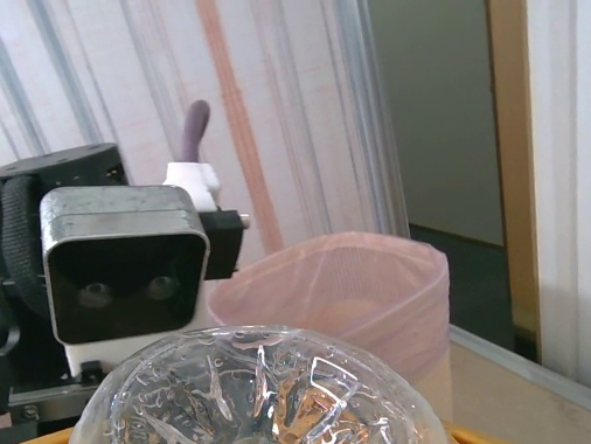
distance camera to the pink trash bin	23 in.
